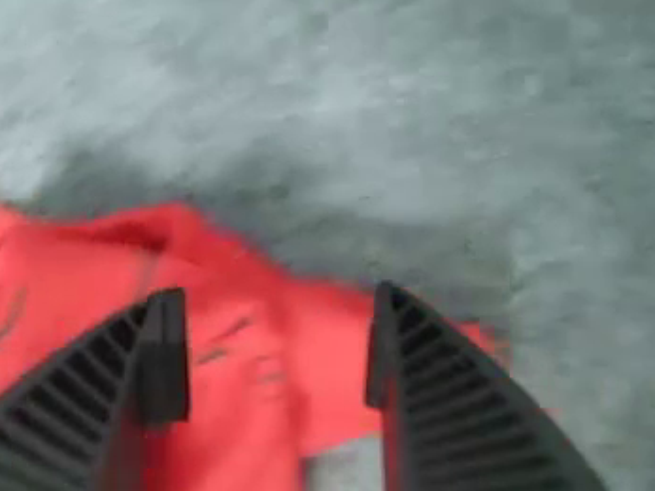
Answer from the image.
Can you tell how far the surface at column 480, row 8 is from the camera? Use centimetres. 21.5 centimetres
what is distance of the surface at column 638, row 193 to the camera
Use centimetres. 22.8 centimetres
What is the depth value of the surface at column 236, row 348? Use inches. 7.8 inches
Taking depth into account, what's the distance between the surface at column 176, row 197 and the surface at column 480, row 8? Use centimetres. 9.2 centimetres
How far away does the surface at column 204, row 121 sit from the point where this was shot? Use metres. 0.220 metres
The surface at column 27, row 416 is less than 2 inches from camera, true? no
